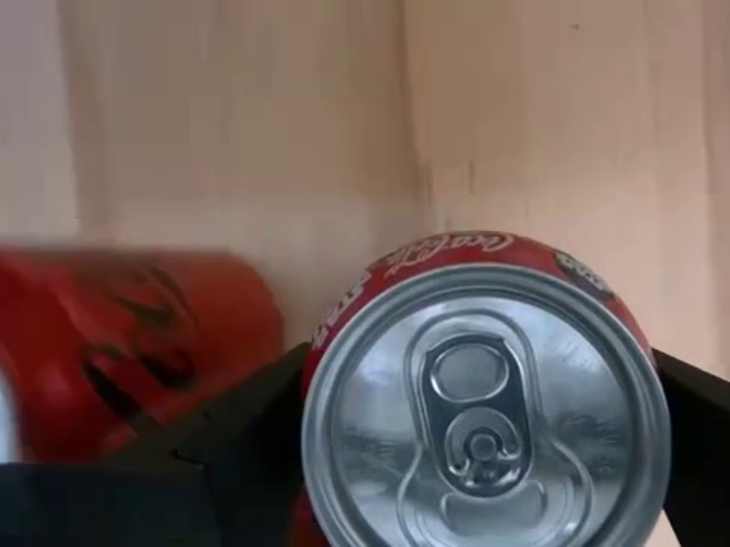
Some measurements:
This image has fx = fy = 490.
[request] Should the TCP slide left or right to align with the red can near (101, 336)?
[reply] left
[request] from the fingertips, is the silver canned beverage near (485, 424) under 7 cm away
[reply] yes
